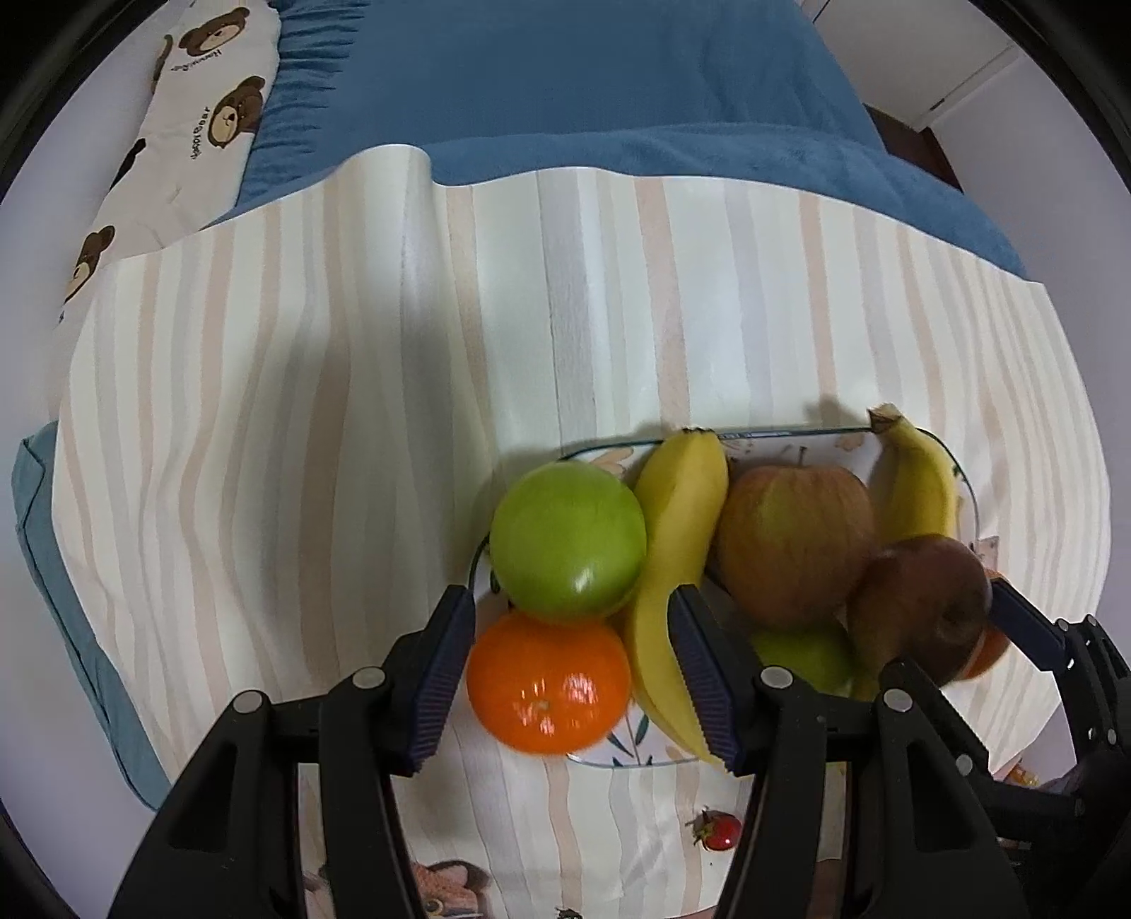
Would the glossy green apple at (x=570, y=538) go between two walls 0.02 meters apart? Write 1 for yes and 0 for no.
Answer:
0
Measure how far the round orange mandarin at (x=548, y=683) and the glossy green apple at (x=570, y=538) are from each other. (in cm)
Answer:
Around 5.4 centimeters.
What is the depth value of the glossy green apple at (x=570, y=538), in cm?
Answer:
It's 12.6 centimeters away.
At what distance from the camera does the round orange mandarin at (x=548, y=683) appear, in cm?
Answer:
13.7 centimeters.
